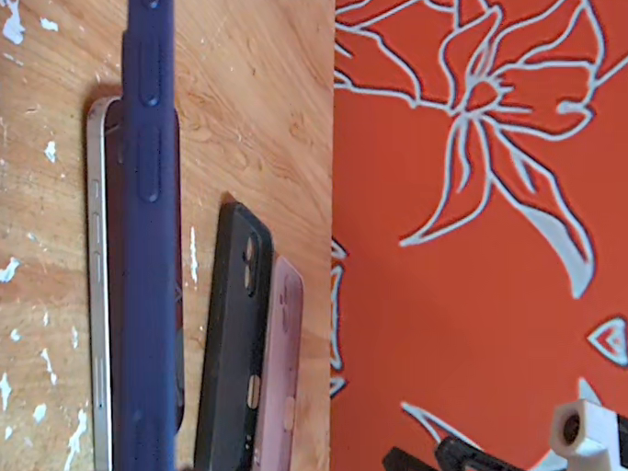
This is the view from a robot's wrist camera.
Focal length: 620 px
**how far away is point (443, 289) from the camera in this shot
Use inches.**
30.1

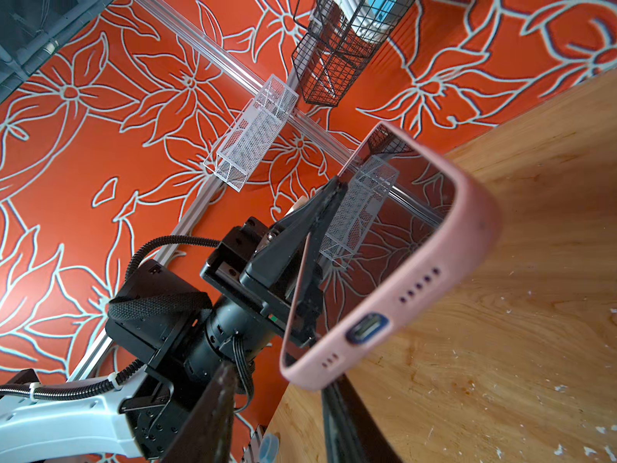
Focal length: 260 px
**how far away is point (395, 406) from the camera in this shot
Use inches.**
14.5

